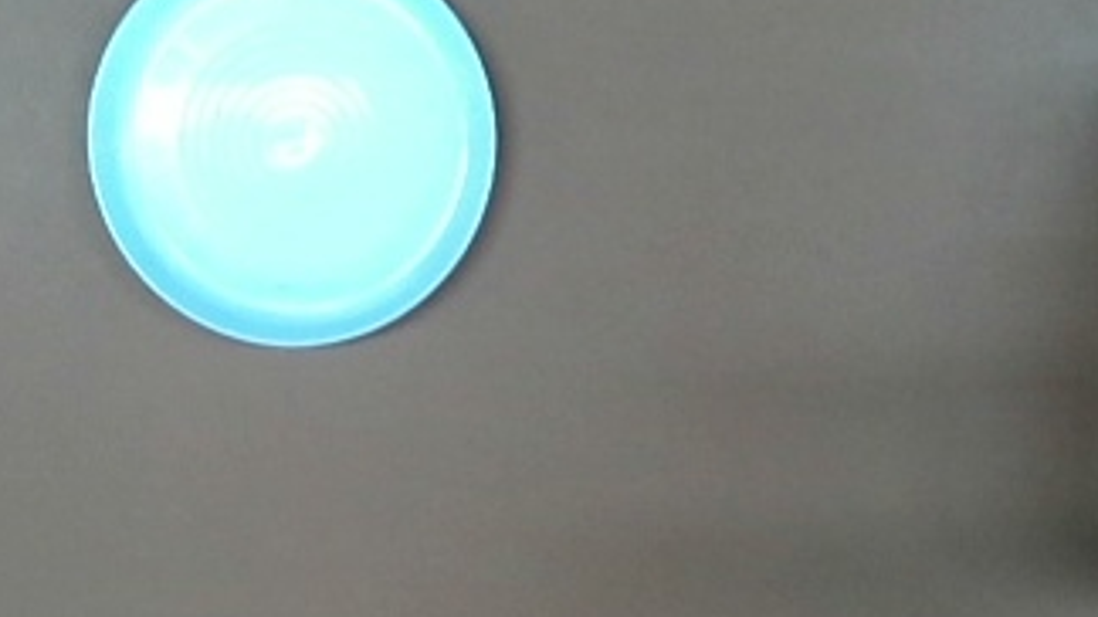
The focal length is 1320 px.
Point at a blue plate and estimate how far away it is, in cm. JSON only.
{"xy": [289, 137], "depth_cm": 60.5}
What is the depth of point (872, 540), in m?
0.631
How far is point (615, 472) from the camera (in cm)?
62.9
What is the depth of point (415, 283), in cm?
60.6
